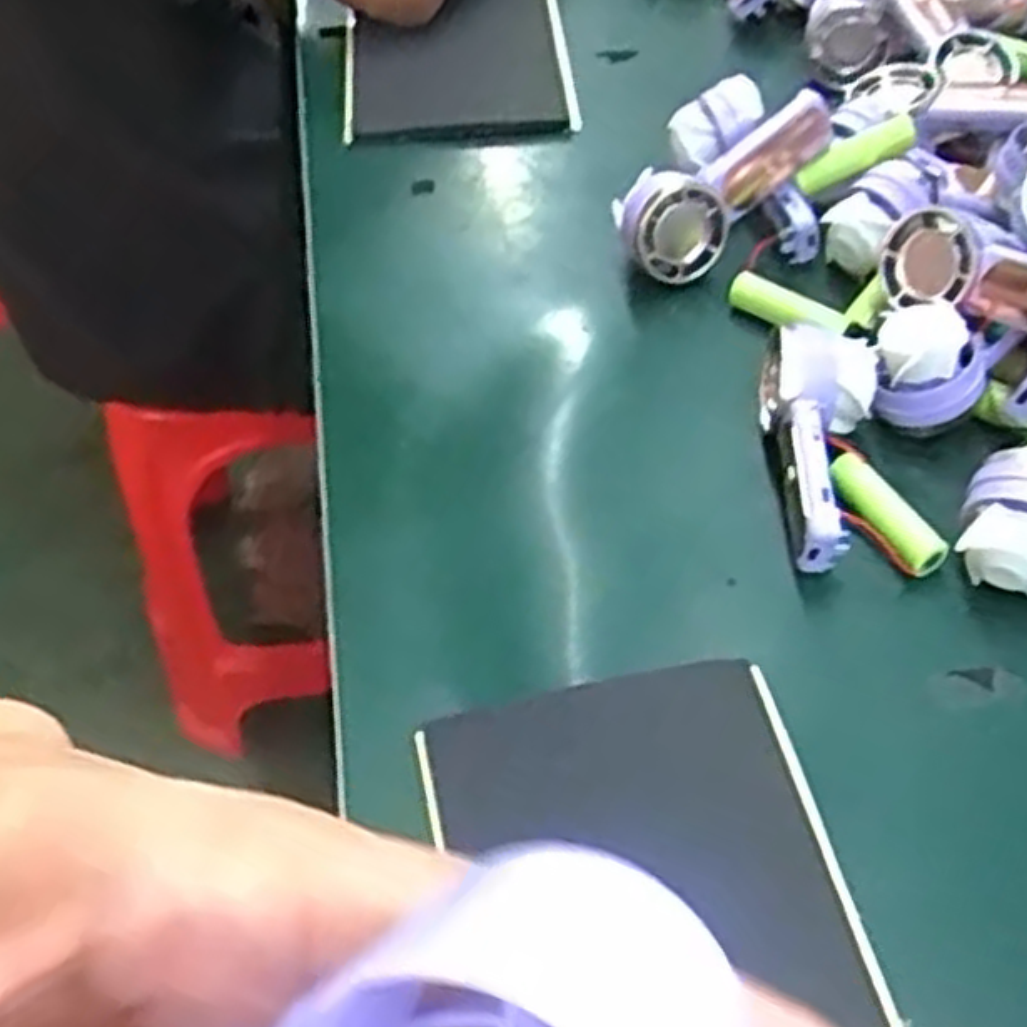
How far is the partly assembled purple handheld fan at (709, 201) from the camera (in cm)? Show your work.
Edges: (811, 89), (638, 272)
Physical size ≈ 10.4 cm
Apparent size = √((811 − 638)² + (272 − 89)²) = 252 px
Focal length ≈ 1180 px
Depth = focal length × physical size / apparent size = 1180 × 10.4 / 252 = 48.7 cm
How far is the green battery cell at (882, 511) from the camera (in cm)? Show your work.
Edges: (830, 451), (944, 563)
Physical size ≈ 5.4 cm
Apparent size = √((944 − 830)² + (563 − 451)²) = 160 px
Depth = focal length × physical size / apparent size = 1180 × 5.4 / 160 = 39.8 cm
